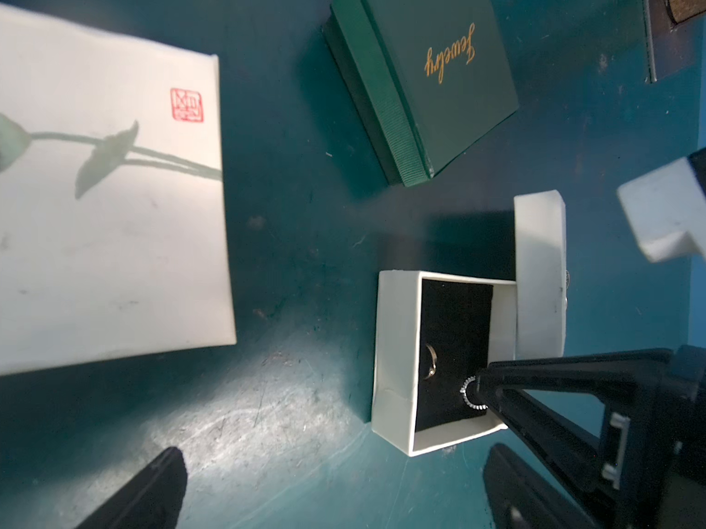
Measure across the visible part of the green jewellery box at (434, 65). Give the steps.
True span ≈ 8.6 cm
Edges: (349, 90), (503, 45)
Span in the image = sqrt((503 - 349)^2 + (90 - 45)^2) = 160 px
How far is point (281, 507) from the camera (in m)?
0.153
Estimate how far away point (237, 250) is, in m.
0.137
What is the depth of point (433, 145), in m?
0.145
